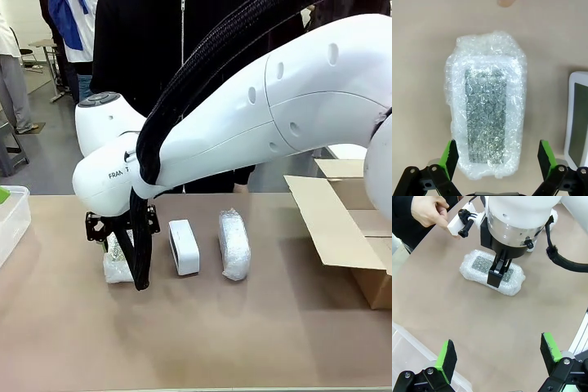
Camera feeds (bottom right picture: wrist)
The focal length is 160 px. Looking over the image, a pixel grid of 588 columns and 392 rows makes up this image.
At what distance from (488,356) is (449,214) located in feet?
1.708

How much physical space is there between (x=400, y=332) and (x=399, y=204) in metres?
0.352

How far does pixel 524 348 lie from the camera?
1.327ft

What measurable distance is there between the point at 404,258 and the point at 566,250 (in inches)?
62.90

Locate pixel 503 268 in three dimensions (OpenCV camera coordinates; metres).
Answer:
(0.027, -0.049, 0.303)

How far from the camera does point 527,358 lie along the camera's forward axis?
39.7 cm

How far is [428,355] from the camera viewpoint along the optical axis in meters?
0.320

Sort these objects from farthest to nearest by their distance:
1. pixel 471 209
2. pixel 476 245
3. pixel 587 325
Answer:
pixel 587 325, pixel 476 245, pixel 471 209

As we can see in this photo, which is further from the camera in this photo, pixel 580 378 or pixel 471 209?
pixel 471 209

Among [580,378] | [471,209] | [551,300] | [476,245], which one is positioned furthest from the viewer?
[476,245]

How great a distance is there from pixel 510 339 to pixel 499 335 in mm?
33

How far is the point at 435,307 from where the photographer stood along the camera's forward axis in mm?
448

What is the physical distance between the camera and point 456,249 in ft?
1.633

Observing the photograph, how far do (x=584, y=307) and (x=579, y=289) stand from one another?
0.057 metres

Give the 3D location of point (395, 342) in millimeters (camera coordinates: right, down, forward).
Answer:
(-299, 151, 422)

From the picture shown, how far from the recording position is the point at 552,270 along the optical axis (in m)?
0.461

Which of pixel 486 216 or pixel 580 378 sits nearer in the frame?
pixel 580 378

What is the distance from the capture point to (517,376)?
0.385 metres

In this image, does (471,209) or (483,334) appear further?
(483,334)

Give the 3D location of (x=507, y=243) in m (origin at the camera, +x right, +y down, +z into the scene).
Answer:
(0.027, -0.076, 0.230)

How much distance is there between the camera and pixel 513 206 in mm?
156

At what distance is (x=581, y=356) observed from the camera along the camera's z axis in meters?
0.501

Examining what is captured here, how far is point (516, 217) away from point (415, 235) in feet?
1.866
